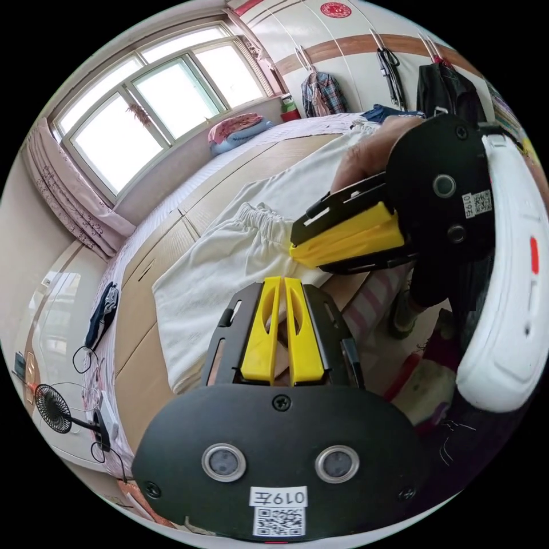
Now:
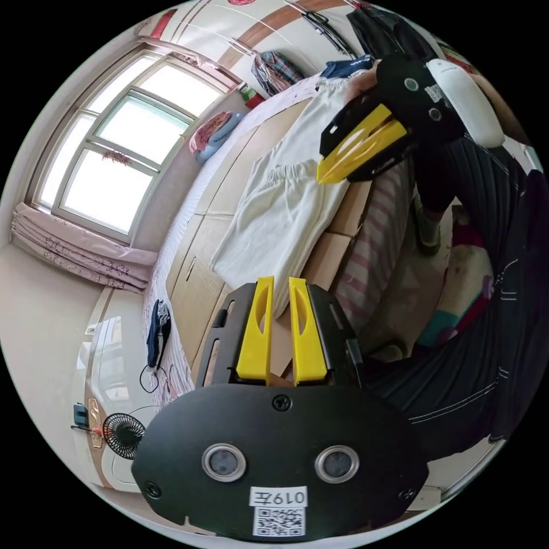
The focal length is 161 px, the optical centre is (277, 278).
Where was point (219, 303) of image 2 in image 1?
[149, 335]
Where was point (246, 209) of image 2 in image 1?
[203, 244]
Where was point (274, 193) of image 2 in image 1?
[239, 241]
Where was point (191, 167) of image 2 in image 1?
[201, 154]
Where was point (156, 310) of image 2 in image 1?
[106, 294]
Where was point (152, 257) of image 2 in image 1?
[129, 229]
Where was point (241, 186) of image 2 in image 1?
[223, 204]
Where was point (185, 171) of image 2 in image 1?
[195, 156]
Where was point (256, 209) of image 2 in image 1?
[214, 250]
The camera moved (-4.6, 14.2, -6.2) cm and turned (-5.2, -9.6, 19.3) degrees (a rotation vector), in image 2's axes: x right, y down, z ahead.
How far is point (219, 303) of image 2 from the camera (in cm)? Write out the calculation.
In image 1: (149, 335)
Lens distortion: too large to triangulate
Depth by eye ~ 47.2 cm
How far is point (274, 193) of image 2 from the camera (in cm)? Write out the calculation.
In image 1: (239, 241)
Lens distortion: too large to triangulate
Depth by eye ~ 40.2 cm
